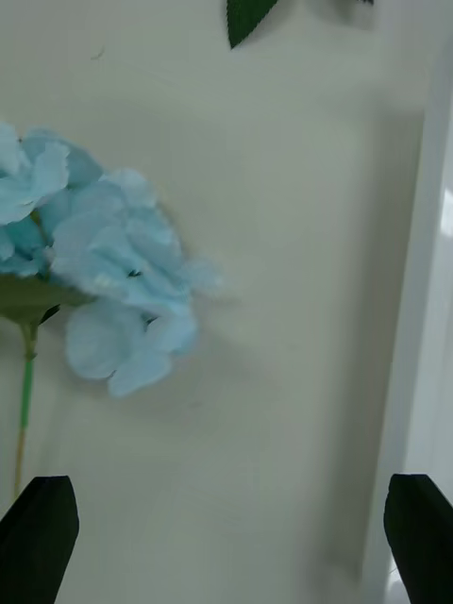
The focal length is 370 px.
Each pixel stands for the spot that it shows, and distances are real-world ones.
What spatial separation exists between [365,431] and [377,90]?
0.21 m

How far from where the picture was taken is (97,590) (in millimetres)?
226

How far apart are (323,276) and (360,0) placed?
16.8cm

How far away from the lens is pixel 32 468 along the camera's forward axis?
0.740ft

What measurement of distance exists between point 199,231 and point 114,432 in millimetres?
132

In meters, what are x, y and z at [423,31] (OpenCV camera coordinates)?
(0.121, -0.164, 0.221)

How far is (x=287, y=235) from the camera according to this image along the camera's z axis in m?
0.22

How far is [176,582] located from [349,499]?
117mm

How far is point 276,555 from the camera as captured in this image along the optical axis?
22.4 centimetres

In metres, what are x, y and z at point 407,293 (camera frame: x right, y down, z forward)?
(0.110, -0.006, 0.220)

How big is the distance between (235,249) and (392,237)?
0.309 ft

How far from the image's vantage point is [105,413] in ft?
0.74

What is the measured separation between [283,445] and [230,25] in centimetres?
25.5

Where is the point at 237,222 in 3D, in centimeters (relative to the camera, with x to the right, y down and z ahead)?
(0.9, -4.9, 22.3)

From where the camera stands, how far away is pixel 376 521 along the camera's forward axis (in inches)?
8.45

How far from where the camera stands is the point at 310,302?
0.730 feet

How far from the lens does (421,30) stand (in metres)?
0.22

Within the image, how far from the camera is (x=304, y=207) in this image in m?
0.22
